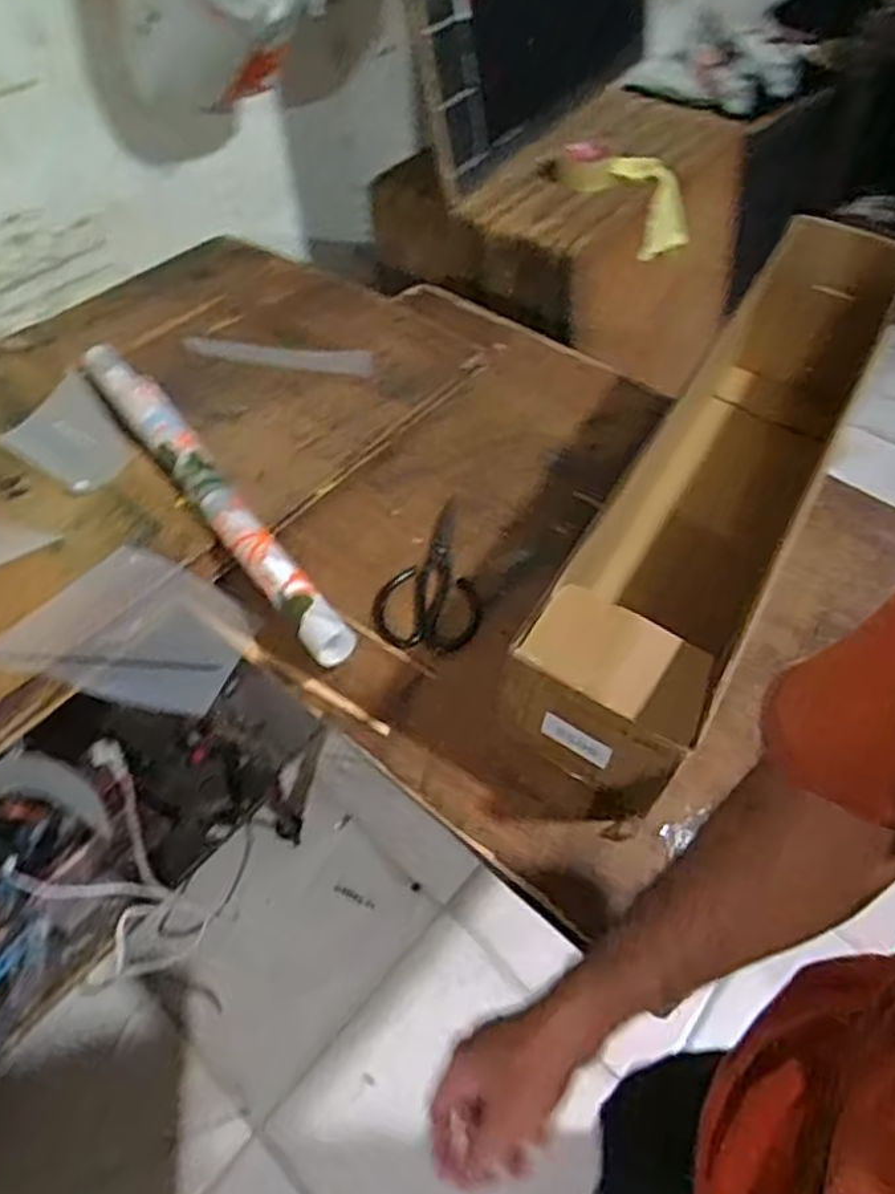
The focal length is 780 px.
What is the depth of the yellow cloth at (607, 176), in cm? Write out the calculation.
Edge pixels: (580, 146), (682, 248)
Physical size ≈ 25.0 cm
Size in pixels = √((682 − 580)² + (248 − 146)²) = 144 px
Depth = focal length × physical size ÷ size in pixels = 780 × 25.0 ÷ 144 = 135.4 cm
